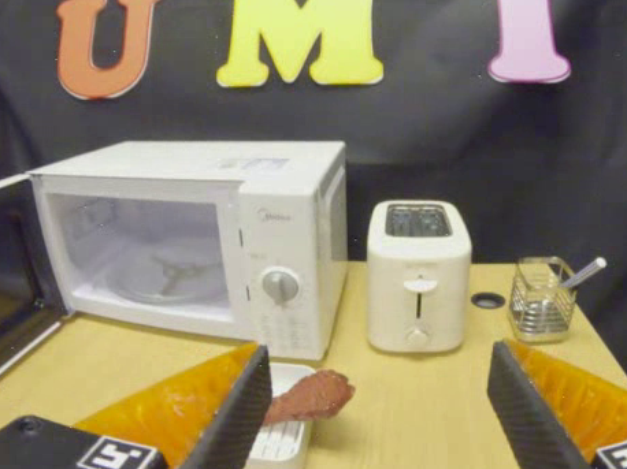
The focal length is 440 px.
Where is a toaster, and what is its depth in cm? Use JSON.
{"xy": [418, 235], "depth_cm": 56.1}
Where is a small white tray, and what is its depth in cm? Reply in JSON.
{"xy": [278, 451], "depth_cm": 30.3}
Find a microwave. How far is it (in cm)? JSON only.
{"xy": [174, 235], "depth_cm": 80.5}
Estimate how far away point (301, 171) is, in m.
0.535
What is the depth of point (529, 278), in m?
0.606
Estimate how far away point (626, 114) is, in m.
0.805
